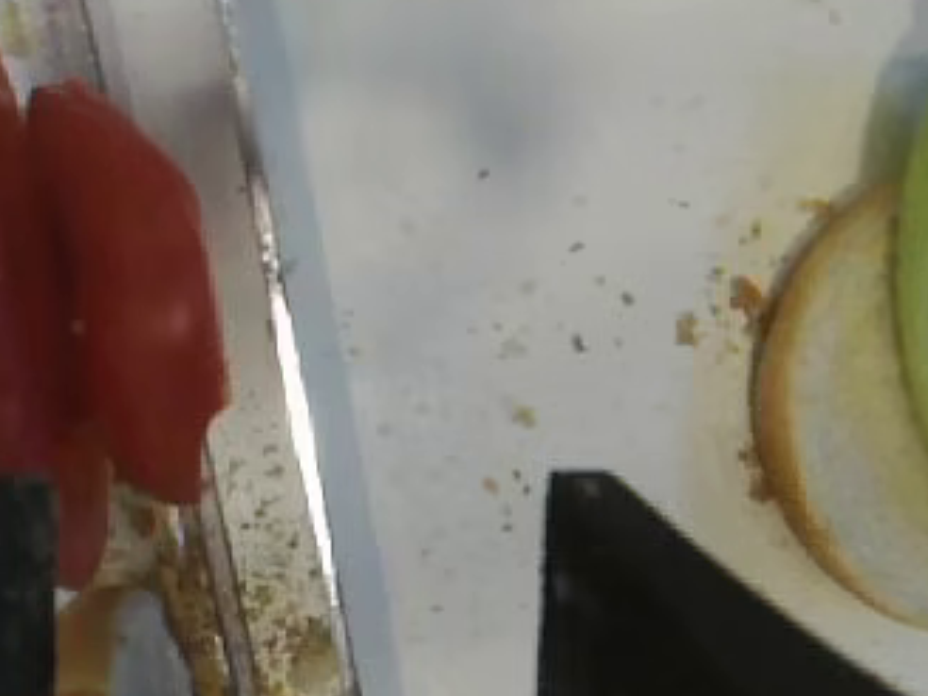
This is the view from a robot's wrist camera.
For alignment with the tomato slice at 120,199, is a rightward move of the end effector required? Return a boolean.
false

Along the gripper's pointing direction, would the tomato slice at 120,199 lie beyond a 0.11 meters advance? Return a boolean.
false

